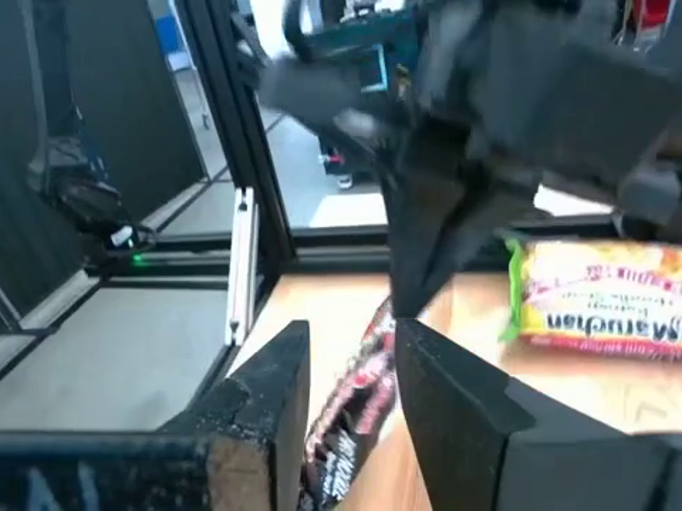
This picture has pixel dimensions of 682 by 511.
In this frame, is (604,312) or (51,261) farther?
(51,261)

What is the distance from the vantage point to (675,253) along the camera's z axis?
1.215ft

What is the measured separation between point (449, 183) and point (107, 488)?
0.179 meters

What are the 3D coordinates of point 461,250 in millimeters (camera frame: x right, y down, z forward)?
(54, -2, 214)

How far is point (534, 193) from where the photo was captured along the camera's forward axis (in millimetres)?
197

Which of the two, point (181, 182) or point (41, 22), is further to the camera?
point (181, 182)

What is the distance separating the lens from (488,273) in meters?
0.446

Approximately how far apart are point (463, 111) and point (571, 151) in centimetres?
4.7

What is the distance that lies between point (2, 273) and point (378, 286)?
2.141m

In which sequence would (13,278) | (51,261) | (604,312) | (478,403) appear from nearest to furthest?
1. (478,403)
2. (604,312)
3. (13,278)
4. (51,261)

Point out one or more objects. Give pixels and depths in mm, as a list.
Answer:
- packet (350, 412): 250 mm

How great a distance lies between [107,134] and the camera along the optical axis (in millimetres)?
2508

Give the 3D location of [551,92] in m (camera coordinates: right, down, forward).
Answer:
(0.059, -0.046, 0.134)

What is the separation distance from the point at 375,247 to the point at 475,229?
11.44 inches

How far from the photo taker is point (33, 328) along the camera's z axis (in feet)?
6.238

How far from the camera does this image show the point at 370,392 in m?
0.249

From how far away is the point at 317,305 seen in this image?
453 millimetres

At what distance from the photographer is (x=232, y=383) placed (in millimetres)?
70
